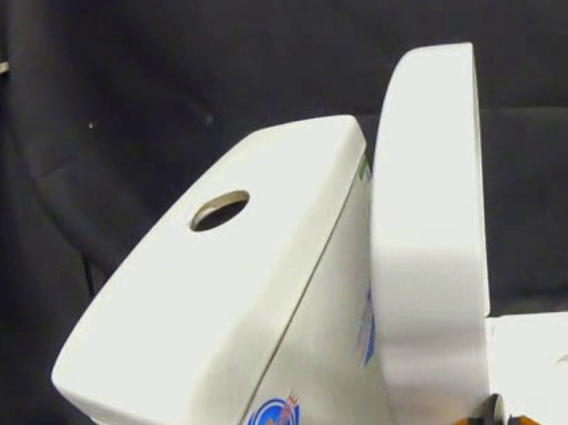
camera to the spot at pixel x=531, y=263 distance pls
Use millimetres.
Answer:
784
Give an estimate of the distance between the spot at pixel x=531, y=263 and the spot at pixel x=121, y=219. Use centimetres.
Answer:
90.3
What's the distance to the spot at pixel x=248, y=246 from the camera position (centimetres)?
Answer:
26.9
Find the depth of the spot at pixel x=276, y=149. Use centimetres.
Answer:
41.0
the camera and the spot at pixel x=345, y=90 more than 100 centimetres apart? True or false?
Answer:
False.
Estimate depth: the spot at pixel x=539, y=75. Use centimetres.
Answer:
57.6
